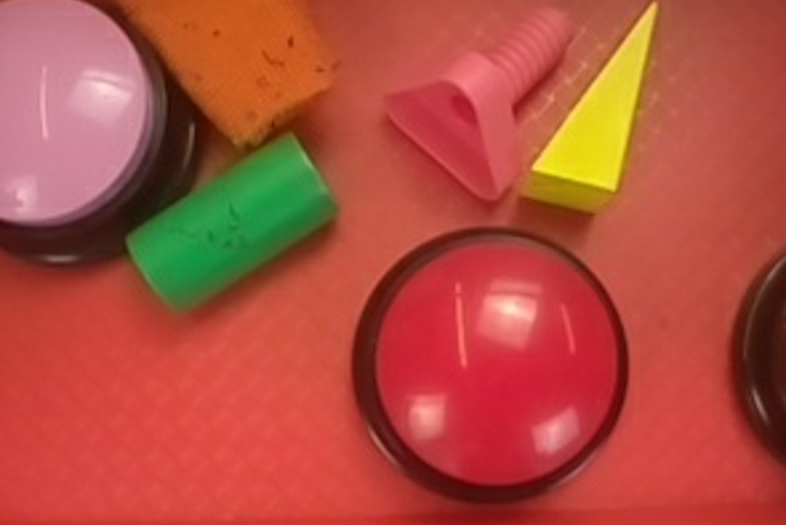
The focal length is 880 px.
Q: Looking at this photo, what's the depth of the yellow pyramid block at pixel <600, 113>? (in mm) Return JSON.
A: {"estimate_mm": 260}
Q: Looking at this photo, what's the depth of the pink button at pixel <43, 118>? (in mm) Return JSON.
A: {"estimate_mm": 258}
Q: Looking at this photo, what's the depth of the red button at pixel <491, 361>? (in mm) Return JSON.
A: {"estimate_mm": 259}
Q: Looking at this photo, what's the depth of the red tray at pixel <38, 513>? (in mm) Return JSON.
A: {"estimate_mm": 283}
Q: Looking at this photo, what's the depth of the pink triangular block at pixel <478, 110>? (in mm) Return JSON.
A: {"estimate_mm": 249}
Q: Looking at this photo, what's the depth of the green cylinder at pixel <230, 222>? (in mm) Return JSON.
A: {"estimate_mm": 266}
